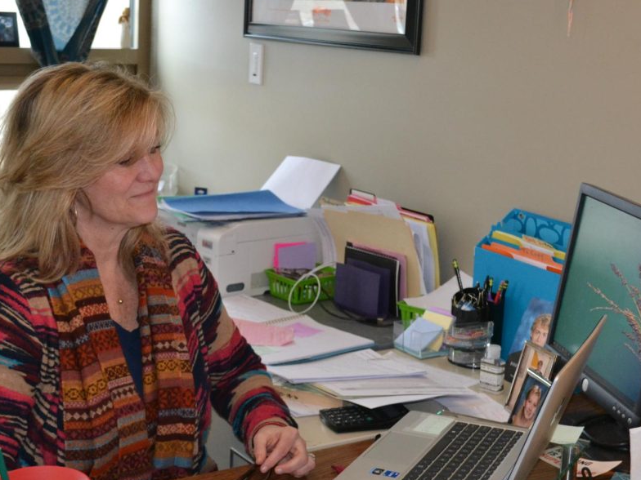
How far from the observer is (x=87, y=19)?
3.56 meters

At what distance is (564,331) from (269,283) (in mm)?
976

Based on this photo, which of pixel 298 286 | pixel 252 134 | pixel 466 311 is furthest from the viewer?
pixel 252 134

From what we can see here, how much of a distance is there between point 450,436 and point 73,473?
680 millimetres

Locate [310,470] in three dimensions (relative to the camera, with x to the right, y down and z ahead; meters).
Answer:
(-0.02, 0.37, 1.58)

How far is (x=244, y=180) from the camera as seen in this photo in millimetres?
3310

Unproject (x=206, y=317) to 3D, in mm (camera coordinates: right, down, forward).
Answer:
(-211, 145, 1828)

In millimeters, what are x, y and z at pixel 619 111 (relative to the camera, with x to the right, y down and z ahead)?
(622, -268, 2073)

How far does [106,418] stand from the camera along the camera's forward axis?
1628 millimetres

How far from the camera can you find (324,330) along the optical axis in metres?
2.30

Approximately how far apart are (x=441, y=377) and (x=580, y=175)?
554mm

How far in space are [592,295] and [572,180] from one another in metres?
0.48

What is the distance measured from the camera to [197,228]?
2618 millimetres

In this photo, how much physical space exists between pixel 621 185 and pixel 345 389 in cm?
73

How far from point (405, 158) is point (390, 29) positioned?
339 mm

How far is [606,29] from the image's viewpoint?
6.81 ft

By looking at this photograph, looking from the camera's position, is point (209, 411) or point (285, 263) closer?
point (209, 411)

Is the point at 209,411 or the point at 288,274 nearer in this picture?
the point at 209,411

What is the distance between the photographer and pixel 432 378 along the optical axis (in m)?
2.00

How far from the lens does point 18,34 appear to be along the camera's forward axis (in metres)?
3.53

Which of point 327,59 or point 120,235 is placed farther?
point 327,59

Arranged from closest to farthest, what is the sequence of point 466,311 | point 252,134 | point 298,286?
point 466,311
point 298,286
point 252,134

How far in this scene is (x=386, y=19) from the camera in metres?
2.61
